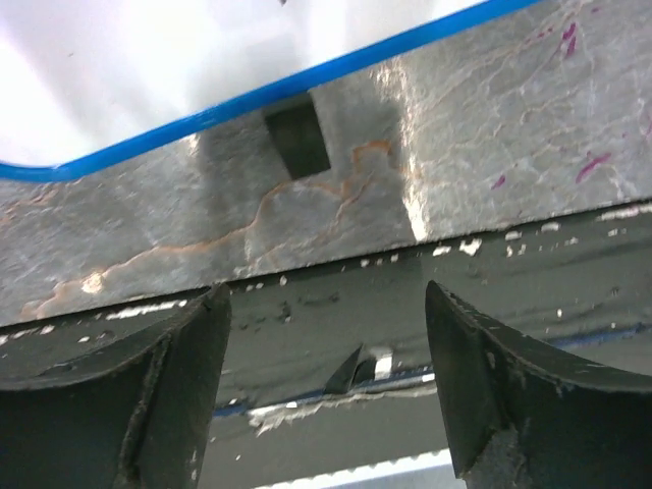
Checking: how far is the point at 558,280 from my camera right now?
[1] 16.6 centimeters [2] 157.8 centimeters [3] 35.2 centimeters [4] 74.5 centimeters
[1]
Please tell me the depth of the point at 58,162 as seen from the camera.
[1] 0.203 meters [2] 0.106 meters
[2]
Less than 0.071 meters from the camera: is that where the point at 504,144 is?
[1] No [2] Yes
[1]
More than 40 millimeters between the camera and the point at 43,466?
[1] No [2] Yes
[2]
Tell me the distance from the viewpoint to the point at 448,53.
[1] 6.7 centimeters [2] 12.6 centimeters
[2]
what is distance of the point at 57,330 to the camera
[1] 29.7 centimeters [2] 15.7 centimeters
[2]
